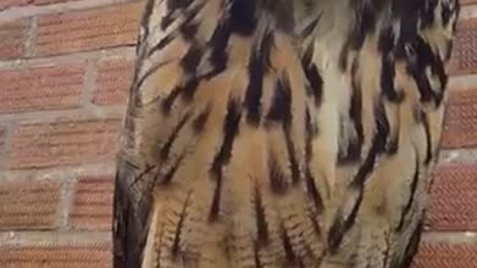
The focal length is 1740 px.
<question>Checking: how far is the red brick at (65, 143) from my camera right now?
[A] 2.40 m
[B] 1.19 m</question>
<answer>A</answer>
